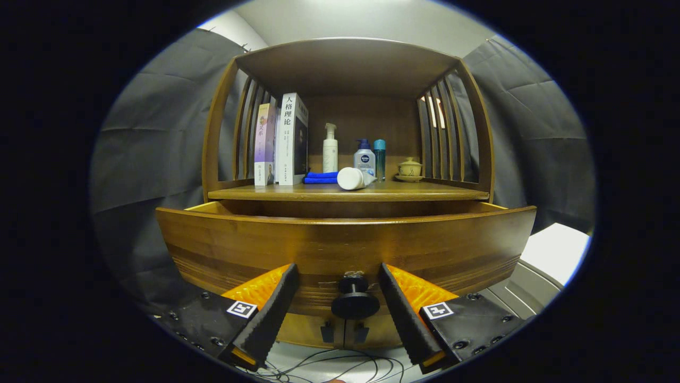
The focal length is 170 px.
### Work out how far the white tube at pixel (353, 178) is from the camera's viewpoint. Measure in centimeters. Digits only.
26.2

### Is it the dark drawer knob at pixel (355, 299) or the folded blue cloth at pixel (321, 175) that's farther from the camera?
folded blue cloth

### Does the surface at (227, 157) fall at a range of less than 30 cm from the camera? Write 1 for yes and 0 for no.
0

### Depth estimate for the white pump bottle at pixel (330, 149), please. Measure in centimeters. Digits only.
47.8

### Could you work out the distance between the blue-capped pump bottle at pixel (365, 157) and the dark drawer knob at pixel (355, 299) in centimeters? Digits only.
42.0

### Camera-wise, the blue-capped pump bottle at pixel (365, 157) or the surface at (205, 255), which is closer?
surface at (205, 255)

